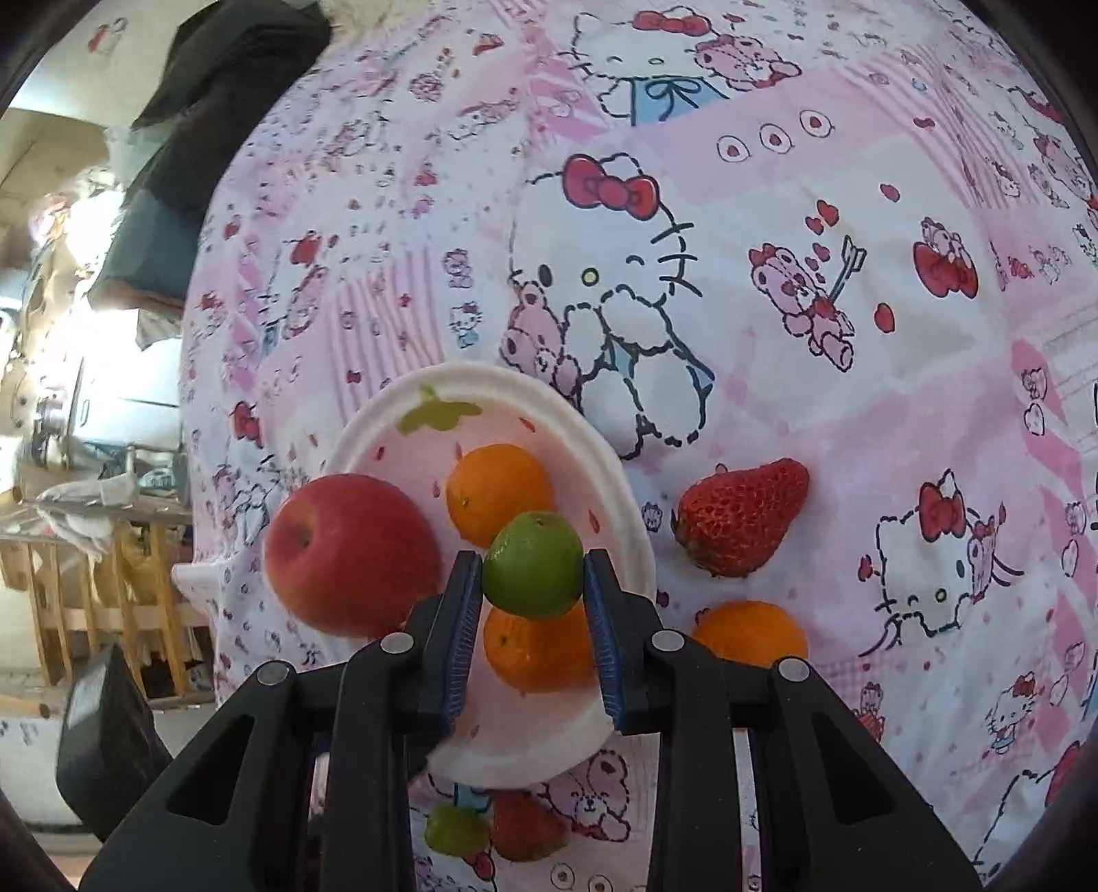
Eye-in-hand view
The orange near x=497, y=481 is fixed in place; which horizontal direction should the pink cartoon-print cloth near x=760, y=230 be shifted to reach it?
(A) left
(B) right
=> A
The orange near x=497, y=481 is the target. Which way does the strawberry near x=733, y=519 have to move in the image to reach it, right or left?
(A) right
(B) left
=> B
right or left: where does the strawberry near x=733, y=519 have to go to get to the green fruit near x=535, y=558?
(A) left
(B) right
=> A
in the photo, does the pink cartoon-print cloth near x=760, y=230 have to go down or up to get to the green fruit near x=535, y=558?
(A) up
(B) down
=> B
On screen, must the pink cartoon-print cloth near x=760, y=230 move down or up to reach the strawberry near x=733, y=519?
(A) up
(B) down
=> B
